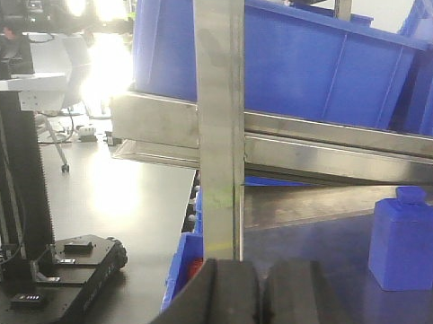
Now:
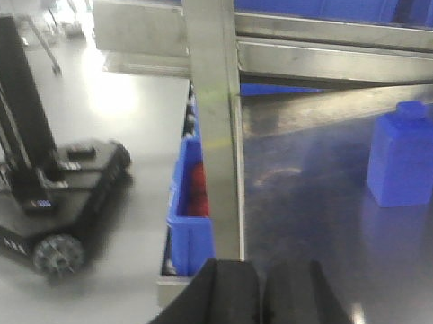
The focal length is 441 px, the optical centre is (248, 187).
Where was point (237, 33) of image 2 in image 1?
[245, 129]
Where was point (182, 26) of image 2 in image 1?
[195, 120]
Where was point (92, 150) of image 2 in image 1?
[90, 245]
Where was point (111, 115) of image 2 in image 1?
[113, 214]
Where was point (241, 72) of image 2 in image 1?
[246, 164]
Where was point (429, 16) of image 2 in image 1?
[422, 127]
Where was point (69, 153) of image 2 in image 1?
[66, 246]
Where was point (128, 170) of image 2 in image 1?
[122, 269]
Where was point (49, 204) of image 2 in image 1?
[38, 298]
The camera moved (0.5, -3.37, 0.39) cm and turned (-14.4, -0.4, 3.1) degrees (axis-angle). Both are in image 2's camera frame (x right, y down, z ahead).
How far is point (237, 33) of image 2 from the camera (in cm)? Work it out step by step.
In image 1: (245, 129)
Lens distortion: small
Corrected for the turn = (245, 129) rotated by (14.4, 0.4, -3.1) degrees = (241, 10)
Shift in y = 10 - 33 = -23 px
Pixels from centre = 10 - 187 = -177 px
Depth = (focal length * move down - pixels from centre * move ahead) / shift = (441 * (-3.37) - (-177) * 0.39) / (-23) = (-1486.17 - (-69.03)) / (-23) = -1417.14 / (-23) = 61.6 cm
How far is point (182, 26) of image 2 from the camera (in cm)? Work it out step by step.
In image 1: (195, 120)
Lens distortion: small
Corrected for the turn = (195, 120) rotated by (14.4, 0.4, -3.1) degrees = (187, 3)
Shift in y = 3 - 26 = -23 px
Pixels from centre = 3 - 187 = -184 px
Depth = (focal length * move down - pixels from centre * move ahead) / shift = (441 * (-3.37) - (-184) * 0.39) / (-23) = (-1486.17 - (-71.76)) / (-23) = -1414.41 / (-23) = 61.5 cm
